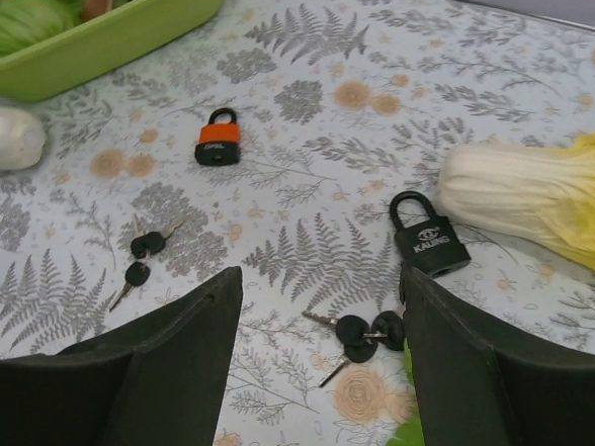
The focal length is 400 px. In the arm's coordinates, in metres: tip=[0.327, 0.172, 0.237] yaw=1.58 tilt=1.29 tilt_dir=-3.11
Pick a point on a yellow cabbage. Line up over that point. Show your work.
Yellow cabbage: at (577, 199)
Where the gripper would land: (345, 346)
Offset right in the picture ≈ 0.183 m
Offset up in the picture ≈ 0.096 m
Picture right, in the arm's axes = (cos(yaw), sin(yaw)) = (cos(1.58), sin(1.58)) = (-0.009, 1.000)
Picture up, in the arm's axes = (-sin(yaw), cos(yaw)) = (-1.000, -0.009)
Move = offset right * picture right + offset up * picture up = 0.183 * (-0.009, 1.000) + 0.096 * (-1.000, -0.009) = (-0.098, 0.182) m
Goal = tip + move = (0.327, 0.172) + (-0.098, 0.182) = (0.229, 0.354) m
Length of the move = sqrt((-0.098)^2 + 0.182^2) = 0.207 m
Lined up before the move (within 0.02 m)? 0.207 >= 0.02, so no
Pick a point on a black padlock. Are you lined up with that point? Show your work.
Black padlock: at (430, 246)
Where the gripper would land: (345, 346)
Offset right in the picture ≈ 0.078 m
Offset up in the picture ≈ 0.082 m
Picture right, in the arm's axes = (cos(yaw), sin(yaw)) = (cos(1.58), sin(1.58)) = (-0.009, 1.000)
Picture up, in the arm's axes = (-sin(yaw), cos(yaw)) = (-1.000, -0.009)
Move = offset right * picture right + offset up * picture up = 0.078 * (-0.009, 1.000) + 0.082 * (-1.000, -0.009) = (-0.083, 0.077) m
Goal = tip + move = (0.327, 0.172) + (-0.083, 0.077) = (0.244, 0.249) m
Length of the move = sqrt((-0.083)^2 + 0.077^2) = 0.113 m
Lined up (within 0.02 m)? 0.113 >= 0.02, so no
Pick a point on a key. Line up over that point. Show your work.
Key: at (138, 273)
Where the gripper would land: (345, 346)
Offset right in the picture ≈ -0.202 m
Offset up in the picture ≈ 0.071 m
Picture right, in the arm's axes = (cos(yaw), sin(yaw)) = (cos(1.58), sin(1.58)) = (-0.009, 1.000)
Picture up, in the arm's axes = (-sin(yaw), cos(yaw)) = (-1.000, -0.009)
Move = offset right * picture right + offset up * picture up = -0.202 * (-0.009, 1.000) + 0.071 * (-1.000, -0.009) = (-0.069, -0.203) m
Goal = tip + move = (0.327, 0.172) + (-0.069, -0.203) = (0.258, -0.031) m
Length of the move = sqrt((-0.069)^2 + (-0.203)^2) = 0.214 m
Lined up before the move (within 0.02 m)? 0.214 >= 0.02, so no
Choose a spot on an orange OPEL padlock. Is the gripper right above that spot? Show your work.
Orange OPEL padlock: at (219, 145)
Where the gripper would land: (345, 346)
Offset right in the picture ≈ -0.126 m
Offset up in the picture ≈ 0.200 m
Picture right, in the arm's axes = (cos(yaw), sin(yaw)) = (cos(1.58), sin(1.58)) = (-0.009, 1.000)
Picture up, in the arm's axes = (-sin(yaw), cos(yaw)) = (-1.000, -0.009)
Move = offset right * picture right + offset up * picture up = -0.126 * (-0.009, 1.000) + 0.200 * (-1.000, -0.009) = (-0.199, -0.128) m
Goal = tip + move = (0.327, 0.172) + (-0.199, -0.128) = (0.128, 0.044) m
Length of the move = sqrt((-0.199)^2 + (-0.128)^2) = 0.237 m
Lined up (within 0.02 m)? 0.237 >= 0.02, so no
